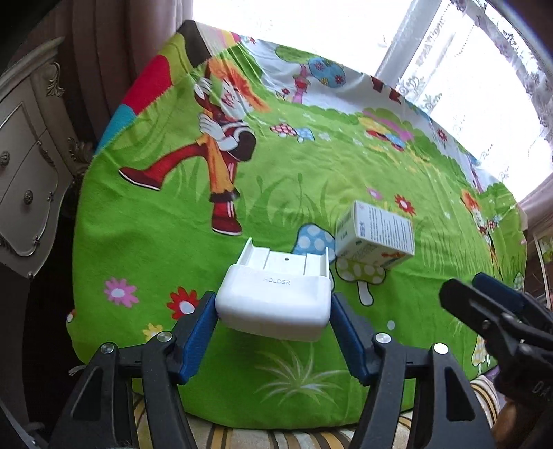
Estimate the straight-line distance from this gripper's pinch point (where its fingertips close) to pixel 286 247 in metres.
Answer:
0.063

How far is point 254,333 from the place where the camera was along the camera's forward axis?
107mm

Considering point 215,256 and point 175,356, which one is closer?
point 175,356

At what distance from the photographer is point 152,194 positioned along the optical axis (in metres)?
0.146

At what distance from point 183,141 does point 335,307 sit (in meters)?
0.194

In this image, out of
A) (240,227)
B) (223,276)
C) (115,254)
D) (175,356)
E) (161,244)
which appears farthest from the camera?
(240,227)

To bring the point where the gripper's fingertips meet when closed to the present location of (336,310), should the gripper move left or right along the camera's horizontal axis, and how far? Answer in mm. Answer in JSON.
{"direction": "right", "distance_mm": 33}

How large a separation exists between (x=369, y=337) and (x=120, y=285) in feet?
0.468

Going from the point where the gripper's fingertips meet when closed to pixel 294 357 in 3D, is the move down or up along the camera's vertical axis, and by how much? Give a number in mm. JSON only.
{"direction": "down", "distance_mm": 56}

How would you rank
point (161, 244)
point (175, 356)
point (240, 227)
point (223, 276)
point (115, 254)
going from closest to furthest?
point (175, 356) < point (115, 254) < point (161, 244) < point (223, 276) < point (240, 227)

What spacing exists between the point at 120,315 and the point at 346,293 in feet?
0.578

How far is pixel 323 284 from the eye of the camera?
0.115 meters

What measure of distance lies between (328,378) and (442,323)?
17.1 cm

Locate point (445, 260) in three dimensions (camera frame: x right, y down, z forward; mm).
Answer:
(247, 31, 230)

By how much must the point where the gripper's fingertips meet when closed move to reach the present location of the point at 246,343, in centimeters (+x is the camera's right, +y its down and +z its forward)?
(-1.9, 4.2, 1.3)

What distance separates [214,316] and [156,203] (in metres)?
0.098

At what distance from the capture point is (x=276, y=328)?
10.2 cm

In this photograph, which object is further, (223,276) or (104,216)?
(223,276)

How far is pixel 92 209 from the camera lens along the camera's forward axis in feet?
0.352

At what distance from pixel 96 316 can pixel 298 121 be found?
1.120 ft

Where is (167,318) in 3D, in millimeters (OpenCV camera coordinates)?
(-69, 53, 122)

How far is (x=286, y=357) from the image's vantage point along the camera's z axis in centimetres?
14.4

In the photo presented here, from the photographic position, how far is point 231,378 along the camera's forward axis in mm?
126

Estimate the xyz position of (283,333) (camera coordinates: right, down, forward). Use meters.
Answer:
(0.006, 0.049, 0.104)

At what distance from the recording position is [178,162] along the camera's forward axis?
0.172 m

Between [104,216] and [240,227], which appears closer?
[104,216]

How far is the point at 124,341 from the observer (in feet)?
0.322
